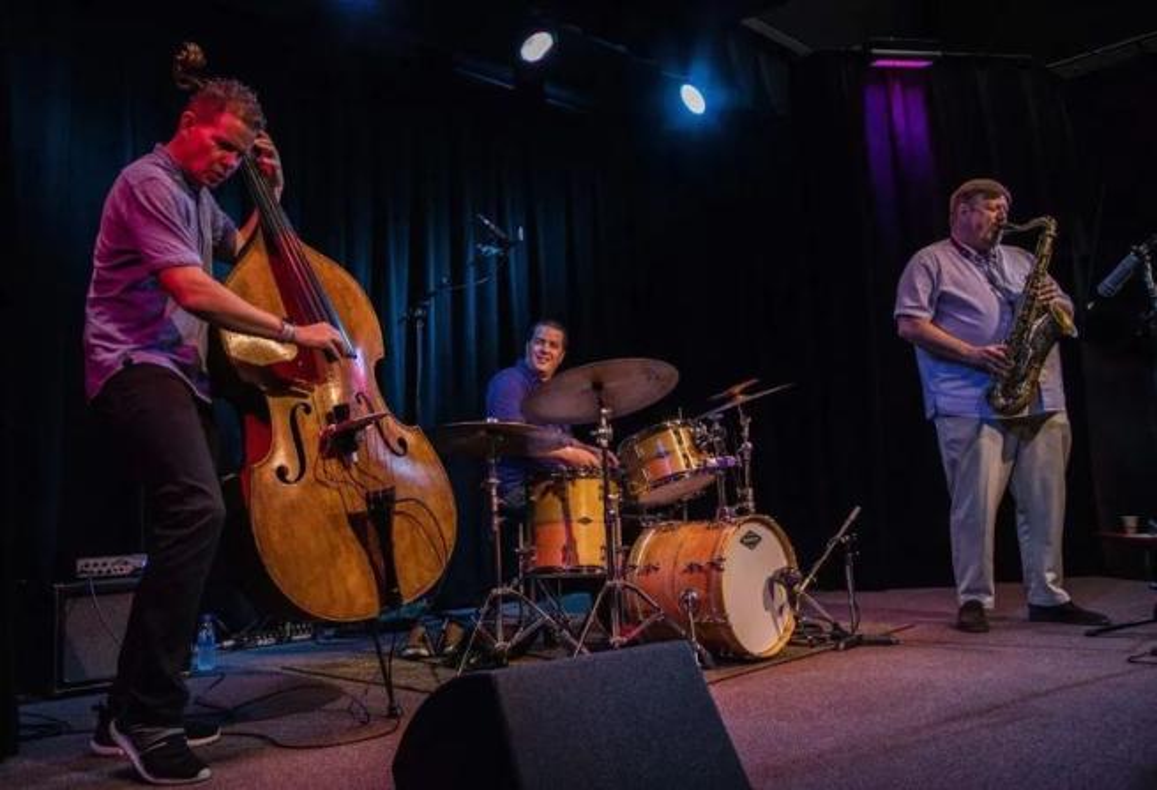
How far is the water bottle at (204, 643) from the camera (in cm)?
452.0
